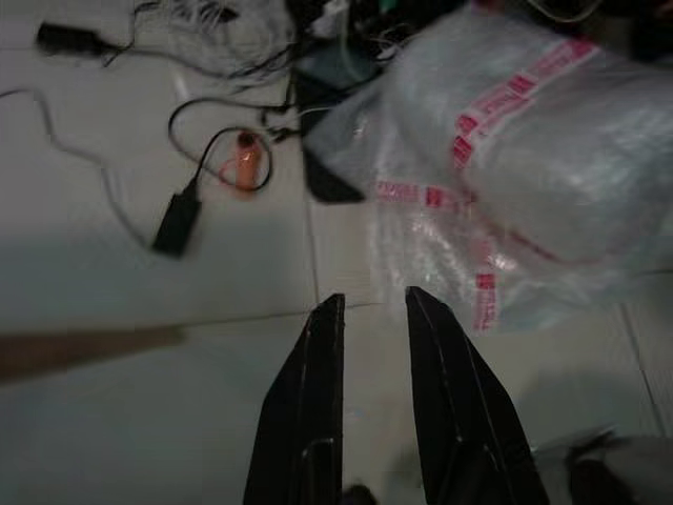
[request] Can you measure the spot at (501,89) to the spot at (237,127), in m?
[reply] 0.471 m
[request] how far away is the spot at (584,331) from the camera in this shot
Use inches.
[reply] 30.5 in
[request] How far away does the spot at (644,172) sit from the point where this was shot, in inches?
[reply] 20.0 in
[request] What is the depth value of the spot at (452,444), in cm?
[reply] 6.9 cm
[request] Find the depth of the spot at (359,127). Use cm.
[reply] 77.0 cm
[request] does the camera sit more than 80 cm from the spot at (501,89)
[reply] no
